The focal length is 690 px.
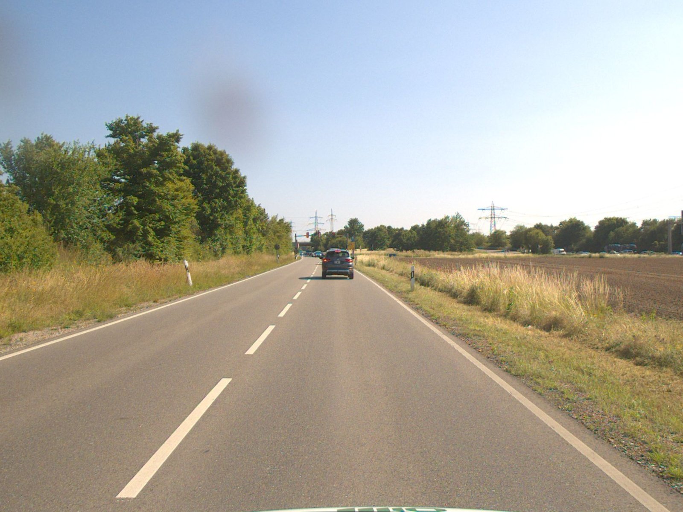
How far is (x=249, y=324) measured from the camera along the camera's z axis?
14414 millimetres

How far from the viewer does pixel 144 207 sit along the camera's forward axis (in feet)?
108

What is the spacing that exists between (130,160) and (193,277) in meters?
7.55

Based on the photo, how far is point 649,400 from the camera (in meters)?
7.37

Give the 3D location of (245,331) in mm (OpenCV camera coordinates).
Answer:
(-1807, 1356, 12968)

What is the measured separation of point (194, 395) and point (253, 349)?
3.33 metres

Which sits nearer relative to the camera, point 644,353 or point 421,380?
point 421,380

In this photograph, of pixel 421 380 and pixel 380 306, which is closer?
pixel 421 380

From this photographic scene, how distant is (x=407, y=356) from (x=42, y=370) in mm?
4939

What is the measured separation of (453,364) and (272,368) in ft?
8.00

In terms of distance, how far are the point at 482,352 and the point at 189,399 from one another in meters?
5.14

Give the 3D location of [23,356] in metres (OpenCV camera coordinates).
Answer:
(-4.42, 1.34, 9.70)

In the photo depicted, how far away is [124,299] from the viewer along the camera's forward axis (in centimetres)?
1934

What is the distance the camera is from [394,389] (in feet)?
25.1

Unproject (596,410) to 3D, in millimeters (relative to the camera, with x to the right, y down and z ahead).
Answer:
(2536, 1463, 6818)

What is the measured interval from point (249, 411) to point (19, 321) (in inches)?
317

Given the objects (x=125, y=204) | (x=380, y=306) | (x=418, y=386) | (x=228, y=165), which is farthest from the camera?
(x=228, y=165)

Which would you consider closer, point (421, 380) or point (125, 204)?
point (421, 380)

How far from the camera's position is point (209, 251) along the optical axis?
5038 cm

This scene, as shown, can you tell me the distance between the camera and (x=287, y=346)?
36.3 feet

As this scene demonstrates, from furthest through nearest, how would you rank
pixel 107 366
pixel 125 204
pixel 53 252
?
pixel 125 204 → pixel 53 252 → pixel 107 366

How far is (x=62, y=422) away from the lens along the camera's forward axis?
6.15 m

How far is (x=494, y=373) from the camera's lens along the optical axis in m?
8.82
